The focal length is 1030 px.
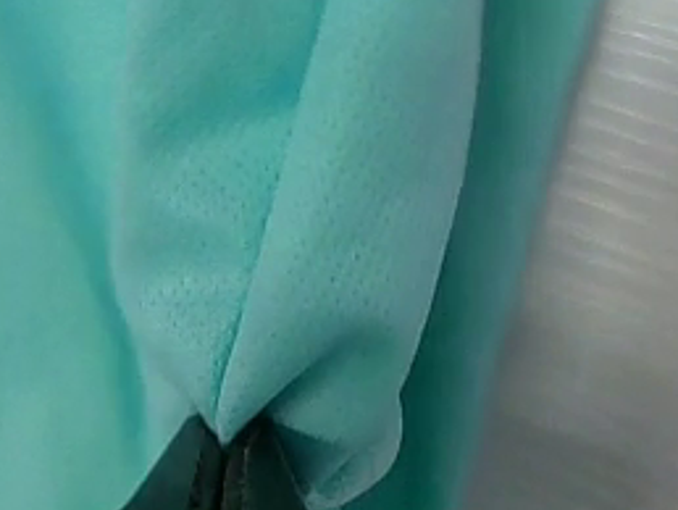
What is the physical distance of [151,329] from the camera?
14.8cm

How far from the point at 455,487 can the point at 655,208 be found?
0.199 feet

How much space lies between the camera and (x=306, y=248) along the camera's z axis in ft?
0.444

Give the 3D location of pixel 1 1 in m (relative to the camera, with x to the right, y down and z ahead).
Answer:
(-0.060, -0.045, 0.183)

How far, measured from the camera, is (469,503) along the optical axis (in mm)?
195

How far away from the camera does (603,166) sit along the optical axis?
0.169 meters

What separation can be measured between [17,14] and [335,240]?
0.276 ft

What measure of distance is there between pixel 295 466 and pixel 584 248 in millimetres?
67

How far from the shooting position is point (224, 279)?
0.475 ft

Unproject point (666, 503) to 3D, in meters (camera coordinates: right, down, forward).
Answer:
(0.056, 0.043, 0.179)

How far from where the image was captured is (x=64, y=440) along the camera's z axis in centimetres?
19.8

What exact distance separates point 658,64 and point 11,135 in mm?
112

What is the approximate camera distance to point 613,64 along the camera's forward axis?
0.540ft

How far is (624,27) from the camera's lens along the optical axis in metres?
0.163

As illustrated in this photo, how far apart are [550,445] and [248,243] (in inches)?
2.90

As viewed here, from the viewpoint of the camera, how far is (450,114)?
5.80 inches

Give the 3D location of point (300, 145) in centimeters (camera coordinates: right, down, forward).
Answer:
(-0.5, -1.4, 13.9)
